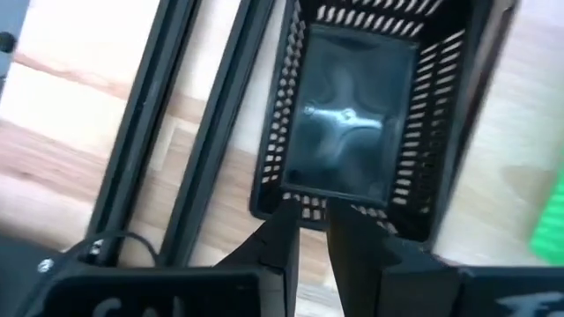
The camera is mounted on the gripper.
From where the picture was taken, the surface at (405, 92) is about 218 millimetres away.
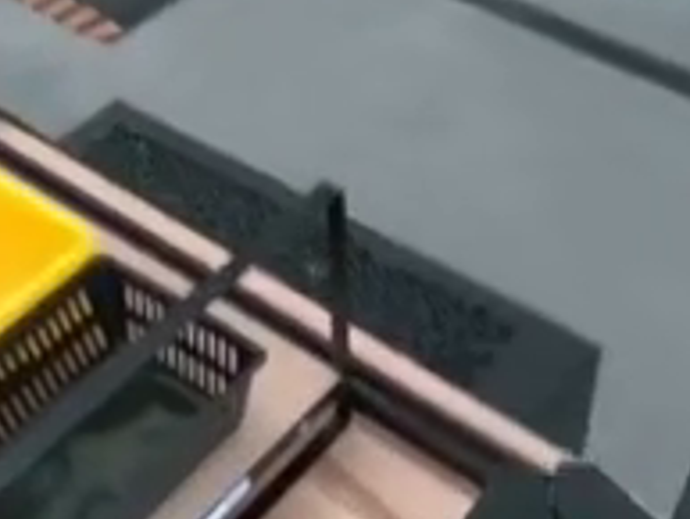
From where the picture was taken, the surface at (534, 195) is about 2008 millimetres away.
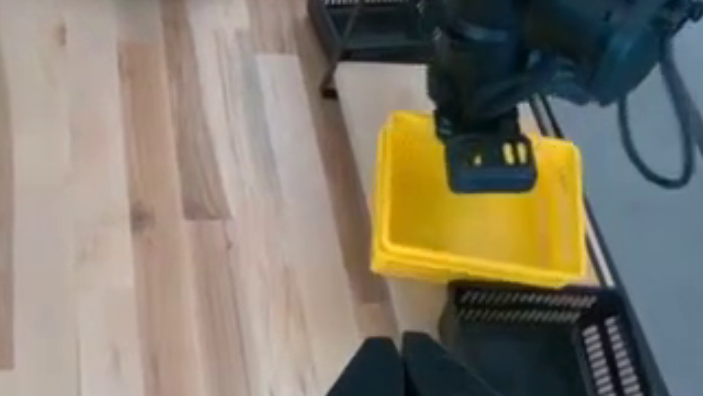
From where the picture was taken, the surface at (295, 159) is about 652 millimetres away.
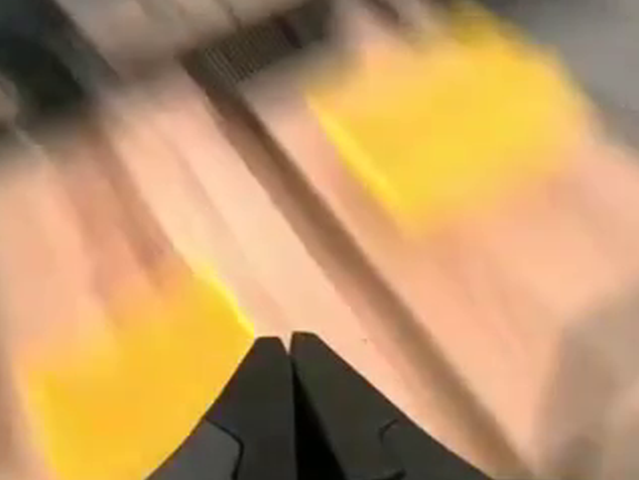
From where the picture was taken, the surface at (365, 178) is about 509 millimetres away.
